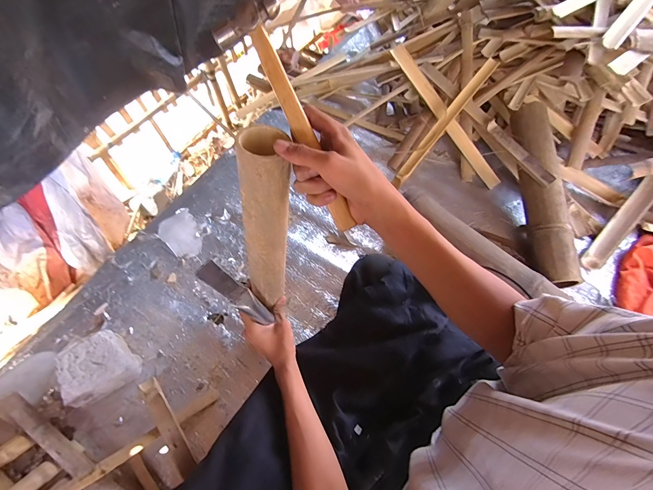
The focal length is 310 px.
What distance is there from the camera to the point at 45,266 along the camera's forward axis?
3.779ft

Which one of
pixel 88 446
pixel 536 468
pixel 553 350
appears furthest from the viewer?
pixel 88 446

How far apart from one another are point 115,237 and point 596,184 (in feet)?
5.994

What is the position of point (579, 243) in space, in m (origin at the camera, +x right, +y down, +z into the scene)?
(0.695, -0.005, 0.869)

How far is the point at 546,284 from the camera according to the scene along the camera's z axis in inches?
28.15

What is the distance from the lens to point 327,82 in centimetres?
107.5

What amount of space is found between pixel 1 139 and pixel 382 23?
1.401 meters

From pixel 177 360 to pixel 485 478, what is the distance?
653 millimetres

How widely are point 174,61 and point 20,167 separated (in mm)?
614

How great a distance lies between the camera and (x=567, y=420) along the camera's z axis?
8.98 inches

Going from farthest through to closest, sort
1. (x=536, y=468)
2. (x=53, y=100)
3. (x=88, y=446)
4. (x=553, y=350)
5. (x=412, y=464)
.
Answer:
(x=53, y=100)
(x=88, y=446)
(x=412, y=464)
(x=553, y=350)
(x=536, y=468)

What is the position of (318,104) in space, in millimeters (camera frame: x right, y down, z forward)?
(-31, -518, 1135)

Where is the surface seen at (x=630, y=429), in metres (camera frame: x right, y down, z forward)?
(0.186, 0.114, 0.194)

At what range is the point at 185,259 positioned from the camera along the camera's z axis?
824 mm

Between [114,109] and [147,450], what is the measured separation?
113.2 cm

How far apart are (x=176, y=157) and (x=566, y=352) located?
5.671 feet

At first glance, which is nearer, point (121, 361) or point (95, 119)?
point (121, 361)

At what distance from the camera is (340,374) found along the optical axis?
577 millimetres

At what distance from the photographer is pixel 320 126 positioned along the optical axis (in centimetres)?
35.2

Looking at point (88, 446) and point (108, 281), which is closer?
point (88, 446)

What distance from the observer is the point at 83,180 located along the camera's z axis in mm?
1128

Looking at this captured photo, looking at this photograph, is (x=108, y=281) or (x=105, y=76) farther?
(x=105, y=76)

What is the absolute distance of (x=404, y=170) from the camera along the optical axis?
92.9 centimetres
